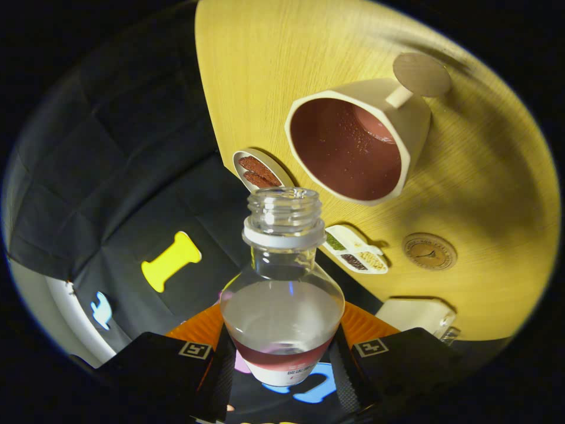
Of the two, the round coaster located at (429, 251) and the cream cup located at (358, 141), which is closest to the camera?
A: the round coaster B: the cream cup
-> B
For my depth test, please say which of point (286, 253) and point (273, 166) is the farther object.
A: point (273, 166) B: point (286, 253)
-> A
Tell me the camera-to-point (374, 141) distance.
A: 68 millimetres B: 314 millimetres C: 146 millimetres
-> C
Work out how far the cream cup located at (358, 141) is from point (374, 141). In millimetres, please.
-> 16 millimetres
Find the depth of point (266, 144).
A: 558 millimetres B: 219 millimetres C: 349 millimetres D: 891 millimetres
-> C
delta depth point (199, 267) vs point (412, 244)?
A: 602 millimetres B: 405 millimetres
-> B
